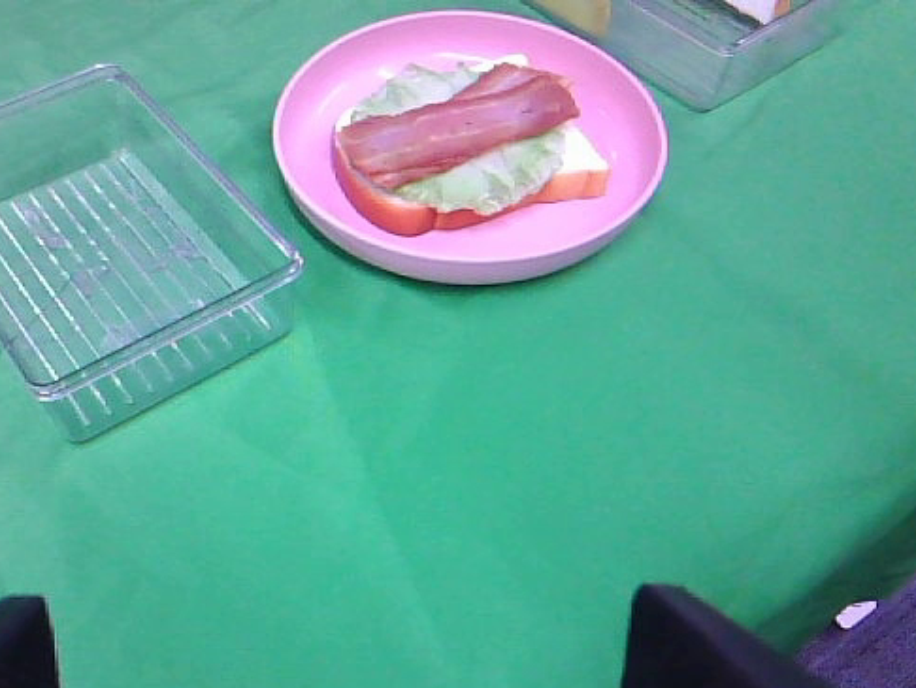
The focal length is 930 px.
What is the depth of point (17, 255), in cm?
49.6
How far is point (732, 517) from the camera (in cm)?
39.9
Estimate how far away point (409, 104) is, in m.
0.518
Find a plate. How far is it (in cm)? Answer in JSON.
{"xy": [536, 240], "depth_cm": 49.1}
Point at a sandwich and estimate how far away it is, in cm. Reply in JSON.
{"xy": [451, 149], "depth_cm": 49.2}
